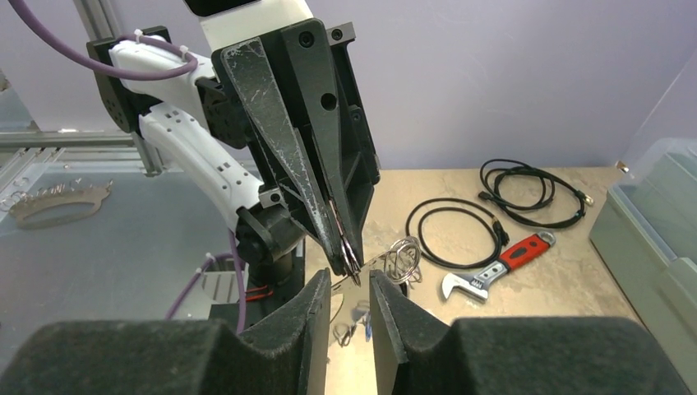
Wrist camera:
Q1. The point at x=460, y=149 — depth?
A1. approx. 77.7 centimeters

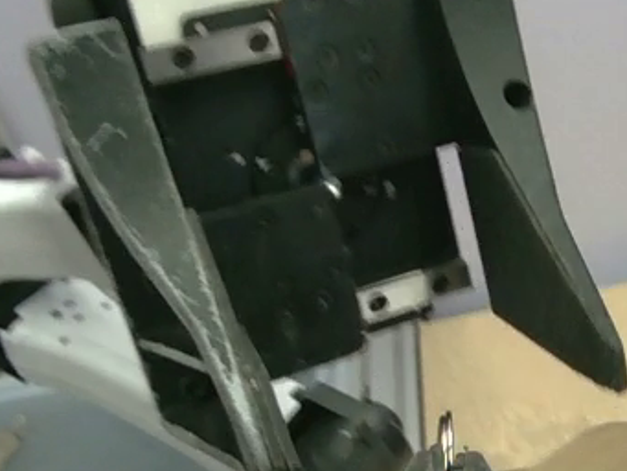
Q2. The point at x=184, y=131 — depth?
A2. approx. 22.2 centimeters

